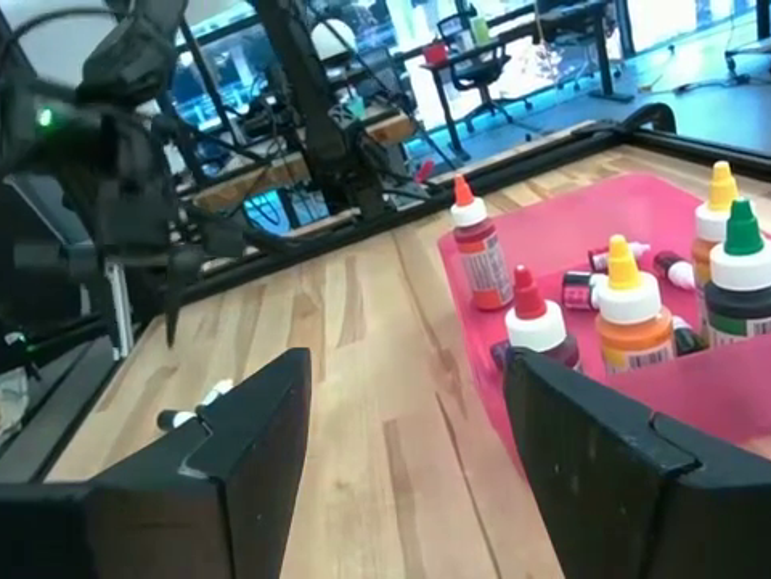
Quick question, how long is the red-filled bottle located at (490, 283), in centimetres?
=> 12.1 centimetres.
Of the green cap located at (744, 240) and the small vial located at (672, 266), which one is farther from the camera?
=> The small vial.
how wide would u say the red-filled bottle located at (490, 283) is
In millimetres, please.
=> 33 millimetres.
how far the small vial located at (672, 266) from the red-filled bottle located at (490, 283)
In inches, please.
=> 5.4 inches.
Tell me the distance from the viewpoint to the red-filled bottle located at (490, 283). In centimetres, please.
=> 44.4 centimetres.
